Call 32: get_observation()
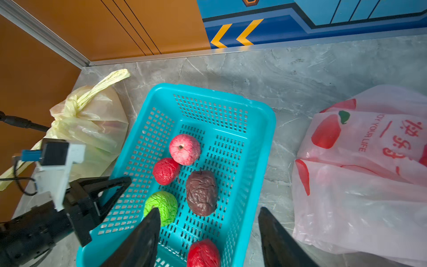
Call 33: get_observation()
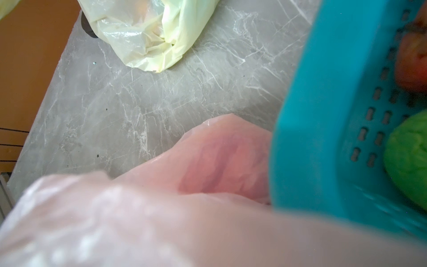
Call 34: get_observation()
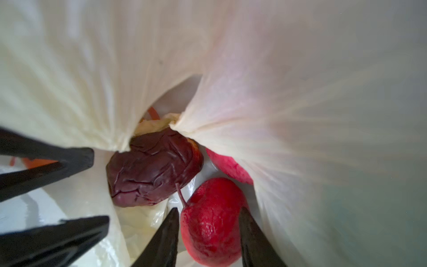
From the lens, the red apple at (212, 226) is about 11.2 cm away.
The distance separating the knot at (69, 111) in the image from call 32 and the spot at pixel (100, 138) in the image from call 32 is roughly 8.9 cm.
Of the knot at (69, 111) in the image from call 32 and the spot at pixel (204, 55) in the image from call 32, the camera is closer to the knot at (69, 111) in the image from call 32.
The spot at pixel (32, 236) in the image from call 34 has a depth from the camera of 6.3 cm.
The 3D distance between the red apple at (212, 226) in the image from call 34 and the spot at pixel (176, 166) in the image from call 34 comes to 5.1 cm.
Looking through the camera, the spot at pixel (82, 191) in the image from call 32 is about 23.6 cm away.
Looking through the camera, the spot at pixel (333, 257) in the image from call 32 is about 24.9 cm away.
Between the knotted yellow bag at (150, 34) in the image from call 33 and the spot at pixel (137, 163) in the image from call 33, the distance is 14.8 cm.
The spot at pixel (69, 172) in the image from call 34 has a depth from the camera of 10.4 cm.
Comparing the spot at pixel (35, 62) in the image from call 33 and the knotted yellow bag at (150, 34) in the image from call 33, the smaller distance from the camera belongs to the knotted yellow bag at (150, 34) in the image from call 33.
